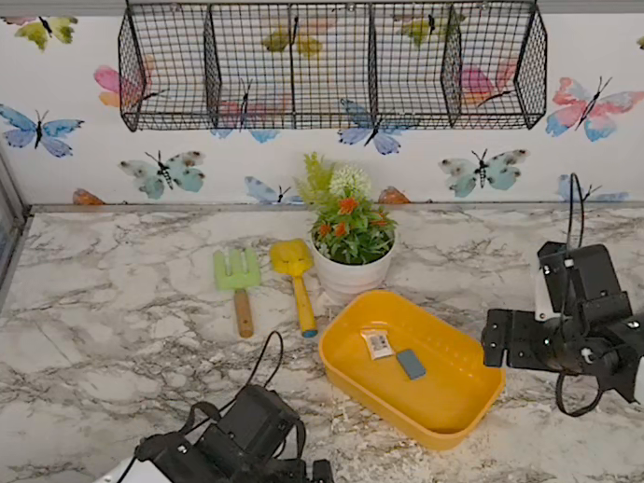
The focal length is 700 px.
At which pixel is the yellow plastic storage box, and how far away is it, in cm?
(462, 379), 100.2 cm
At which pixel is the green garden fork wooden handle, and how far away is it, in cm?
(238, 273), 114.6 cm
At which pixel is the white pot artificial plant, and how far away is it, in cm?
(353, 257), 101.4 cm
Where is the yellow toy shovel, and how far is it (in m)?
(294, 257), 1.135 m
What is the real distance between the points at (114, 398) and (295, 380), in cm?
26.0
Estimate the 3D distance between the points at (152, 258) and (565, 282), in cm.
70.0
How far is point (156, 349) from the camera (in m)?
1.06
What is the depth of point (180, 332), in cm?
107.4
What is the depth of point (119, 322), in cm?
107.6
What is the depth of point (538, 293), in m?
1.13
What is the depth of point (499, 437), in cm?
96.6
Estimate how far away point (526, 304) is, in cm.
110.6
